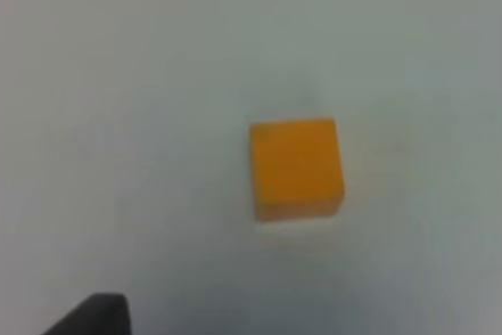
(1) the orange block how wide
I need it in mm.
Solution: 39 mm
